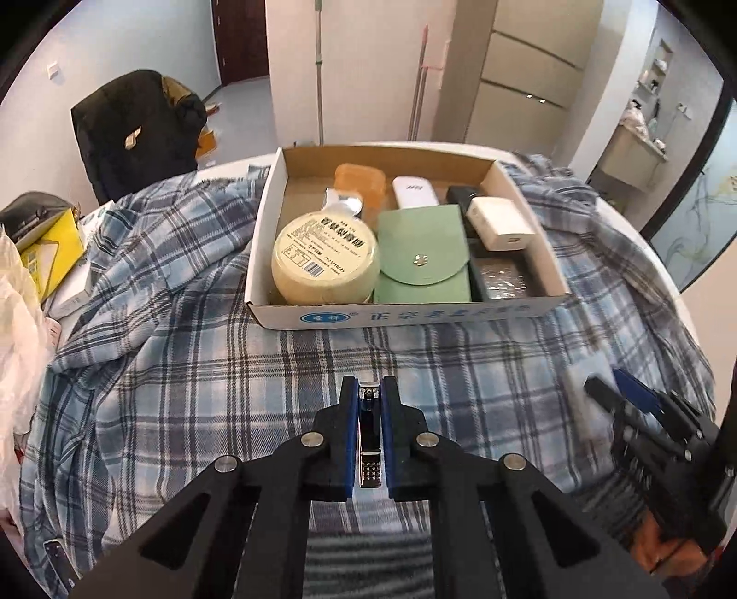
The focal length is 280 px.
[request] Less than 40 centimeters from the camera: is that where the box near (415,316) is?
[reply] yes
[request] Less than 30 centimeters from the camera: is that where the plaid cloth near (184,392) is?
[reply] yes
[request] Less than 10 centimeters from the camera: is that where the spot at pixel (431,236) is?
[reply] no
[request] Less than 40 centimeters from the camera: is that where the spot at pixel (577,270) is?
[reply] yes
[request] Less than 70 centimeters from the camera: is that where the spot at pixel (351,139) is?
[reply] no
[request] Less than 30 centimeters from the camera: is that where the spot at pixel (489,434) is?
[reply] yes
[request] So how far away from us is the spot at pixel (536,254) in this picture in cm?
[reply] The spot at pixel (536,254) sits about 22.3 centimeters away.
